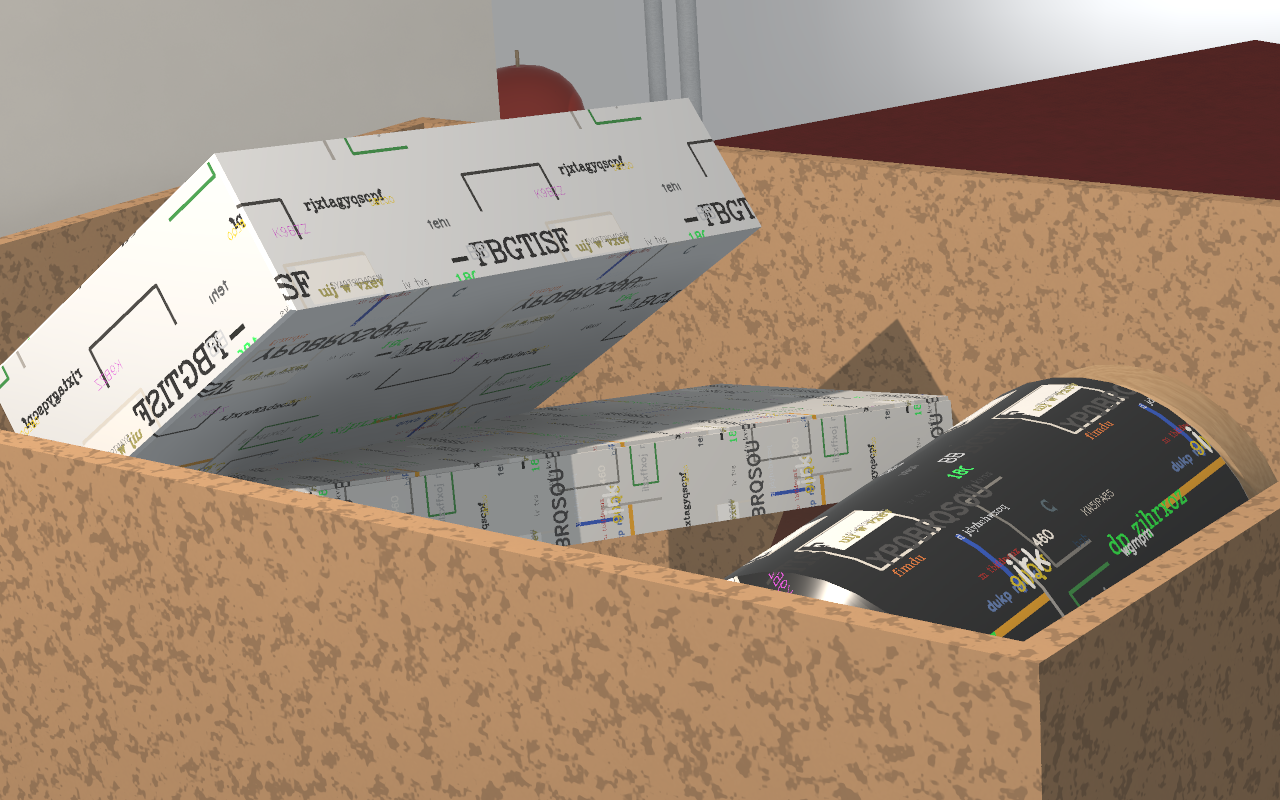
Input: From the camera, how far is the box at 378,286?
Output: 632 millimeters
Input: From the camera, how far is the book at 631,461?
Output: 686 millimeters
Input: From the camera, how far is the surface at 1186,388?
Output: 654 millimeters
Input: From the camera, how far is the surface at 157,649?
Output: 598 millimeters
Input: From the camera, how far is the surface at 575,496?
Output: 680 millimeters
